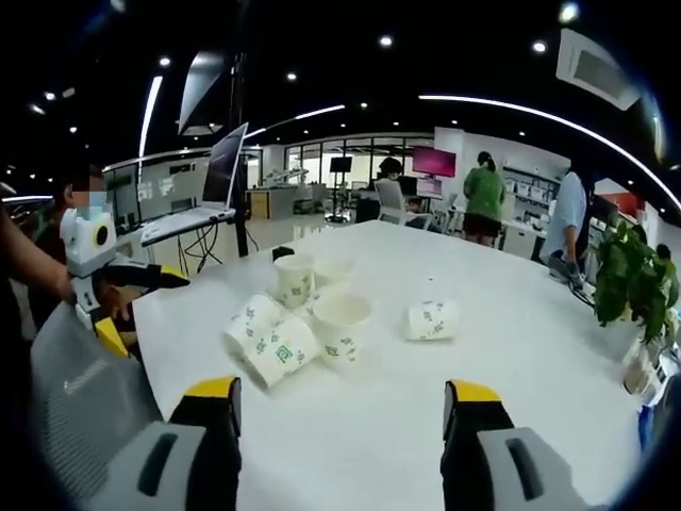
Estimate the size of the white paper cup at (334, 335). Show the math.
Physical span ≈ 9.6 cm
Opposite edges: (327, 362), (347, 292)
Span in the image = √((347 - 327)² + (362 - 292)²) = 73 px
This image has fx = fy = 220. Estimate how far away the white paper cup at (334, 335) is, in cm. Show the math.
Depth = focal length · physical span / span in the image = 220 · 9.6 / 73 = 28.9 cm
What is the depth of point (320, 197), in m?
5.16
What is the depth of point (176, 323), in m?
0.33
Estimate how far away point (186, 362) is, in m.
0.26
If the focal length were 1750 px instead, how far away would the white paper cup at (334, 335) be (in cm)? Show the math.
Depth = focal length · physical span / span in the image = 1750 · 9.6 / 73 = 230.1 cm
